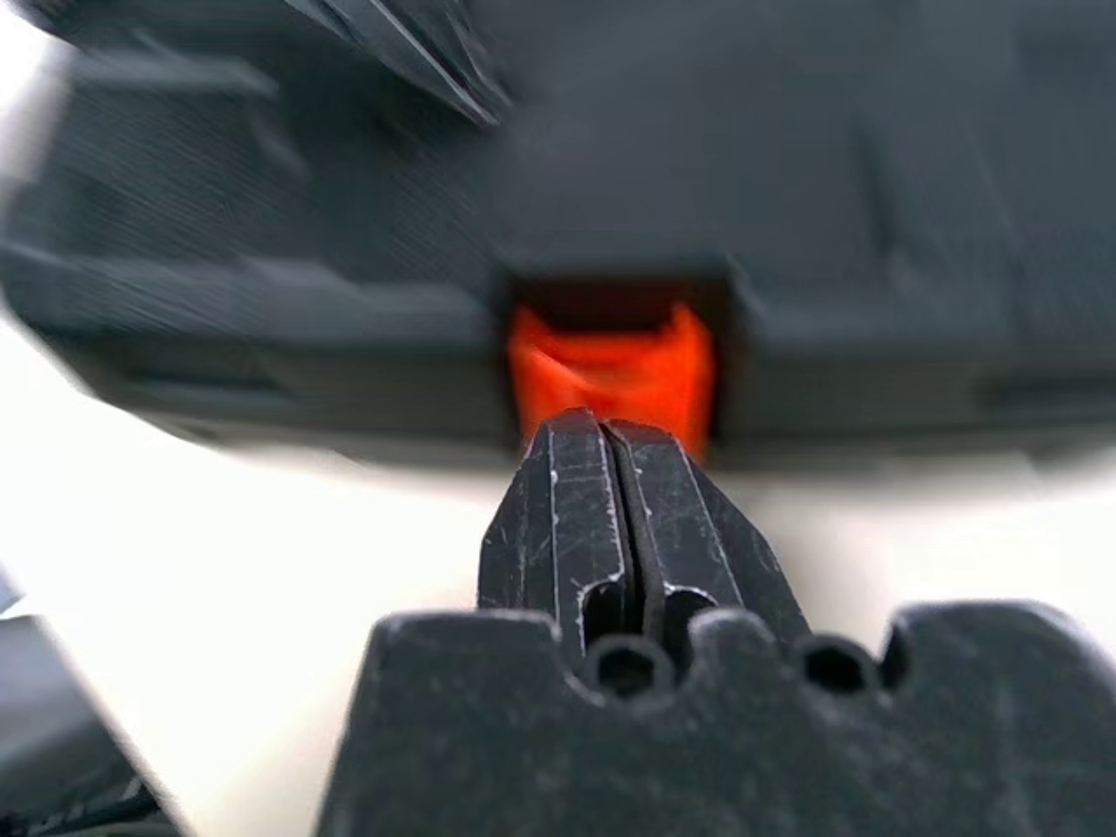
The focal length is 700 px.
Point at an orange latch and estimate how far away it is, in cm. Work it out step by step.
Location: (612, 367)
Edges: (507, 357), (715, 384)
Apparent size = √((715 − 507)² + (384 − 357)²) = 210 px
Real size ≈ 3.3 cm
Depth = focal length × real size / apparent size = 700 × 3.3 / 210 = 11.0 cm
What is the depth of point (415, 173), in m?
0.12
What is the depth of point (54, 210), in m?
0.12
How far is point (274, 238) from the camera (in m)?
0.12
